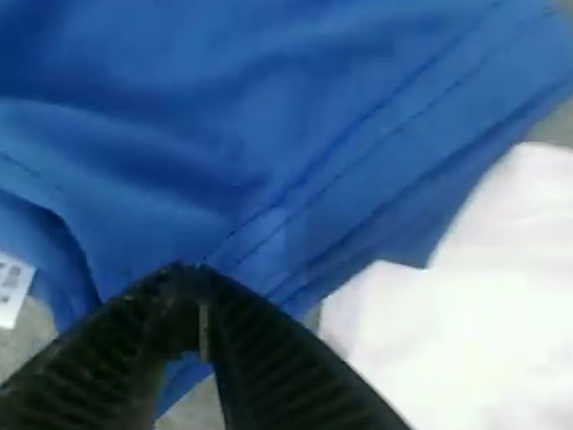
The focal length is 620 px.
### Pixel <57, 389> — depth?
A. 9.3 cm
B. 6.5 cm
A.

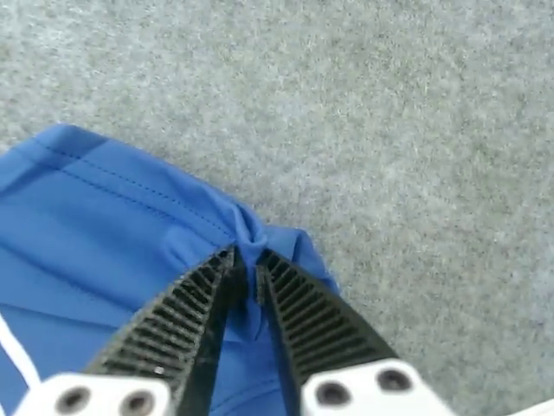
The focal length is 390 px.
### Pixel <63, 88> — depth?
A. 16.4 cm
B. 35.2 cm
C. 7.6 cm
A.

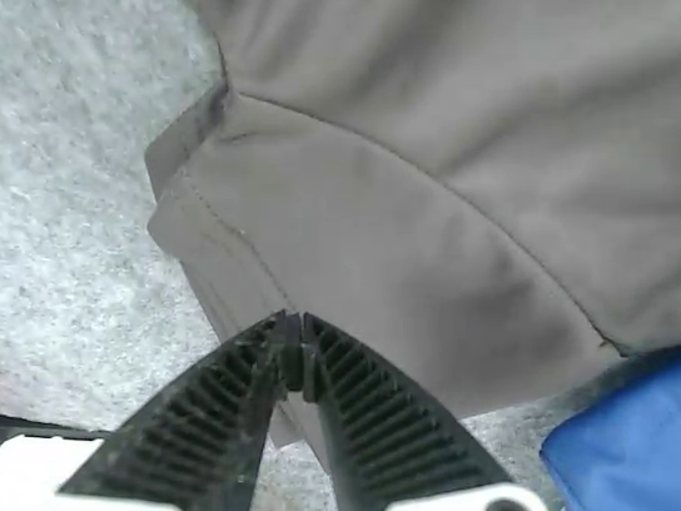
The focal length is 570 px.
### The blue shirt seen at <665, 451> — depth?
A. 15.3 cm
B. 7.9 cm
A.

